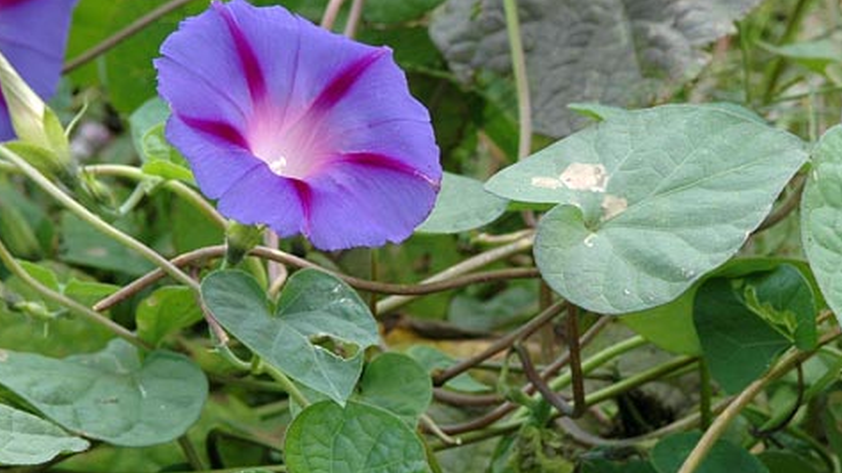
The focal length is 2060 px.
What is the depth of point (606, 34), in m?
0.49
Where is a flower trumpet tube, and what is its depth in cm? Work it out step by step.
Location: (299, 127)
Opposite edges: (167, 41), (430, 208)
Size in pixels = √((430 − 167)² + (208 − 41)²) = 312 px
Actual size ≈ 5.9 cm
Distance from the camera = focal length × actual size / size in pixels = 2060 × 5.9 / 312 = 39.0 cm
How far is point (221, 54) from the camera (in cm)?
38.6
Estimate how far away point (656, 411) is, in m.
0.46
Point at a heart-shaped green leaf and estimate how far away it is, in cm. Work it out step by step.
Location: (649, 201)
Opposite edges: (535, 248), (802, 144)
Size in pixels = √((802 − 535)² + (248 − 144)²) = 287 px
Actual size ≈ 5.3 cm
Distance from the camera = focal length × actual size / size in pixels = 2060 × 5.3 / 287 = 38.0 cm
